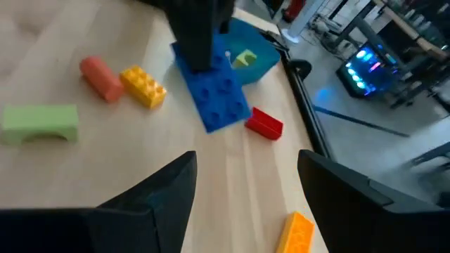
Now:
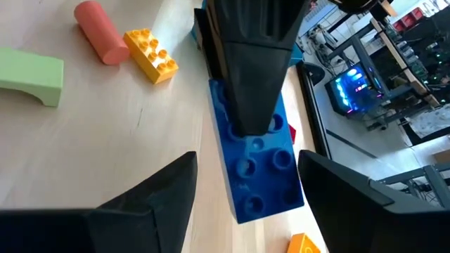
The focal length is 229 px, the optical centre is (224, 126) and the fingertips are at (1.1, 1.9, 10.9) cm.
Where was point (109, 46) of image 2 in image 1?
[109, 87]
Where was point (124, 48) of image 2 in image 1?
[120, 86]
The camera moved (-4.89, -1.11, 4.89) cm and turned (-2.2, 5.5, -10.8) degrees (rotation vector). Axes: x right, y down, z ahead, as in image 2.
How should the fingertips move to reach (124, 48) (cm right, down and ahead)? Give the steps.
Match in image 1: (120, 86)
Lens distortion: small
Without the rotation = (120, 86) rotated by (2.2, -5.5, 10.8) degrees = (102, 53)
Disparity in x = 102 - 124 = -22 px
Pixels from centre = 102 - 224 = -122 px
Depth = (focal length * move right - pixels from centre * move ahead) / disparity = (229 * (-4.89) - (-122) * 4.89) / (-22) = (-1119.81 - (-596.58)) / (-22) = -523.23 / (-22) = 23.8 cm
Right of the camera = (x - centre x) * depth / focal length = (124 - 224) * 23.8 / 229 = -10.4 cm
Down from the camera = (y - centre y) * depth / focal length = (48 - 126) * 23.8 / 229 = -8.1 cm
Offset = (right, down, depth) - fingertips = (-10.4, -8.1, 23.8) - (1.1, 1.9, 10.9) = (-11.5, -10.0, 12.9) cm
Would the fingertips close on that exact spot? no
